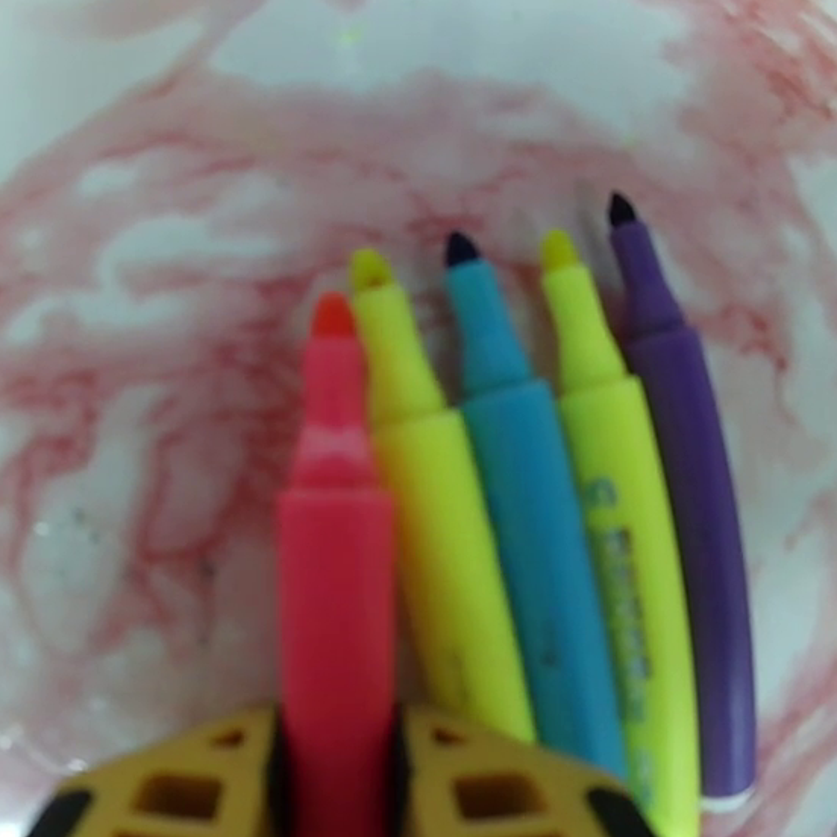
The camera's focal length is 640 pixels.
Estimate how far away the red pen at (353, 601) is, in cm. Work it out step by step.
Physical span ≈ 1.4 cm
Endpoints: (281, 603), (393, 601)
Apparent span = √((393 − 281)² + (603 − 601)²) = 112 px
Depth = focal length × physical span / apparent span = 640 × 1.4 / 112 = 8.0 cm
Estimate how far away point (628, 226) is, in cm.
9.6
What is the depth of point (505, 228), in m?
0.102
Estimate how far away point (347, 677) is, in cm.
7.5
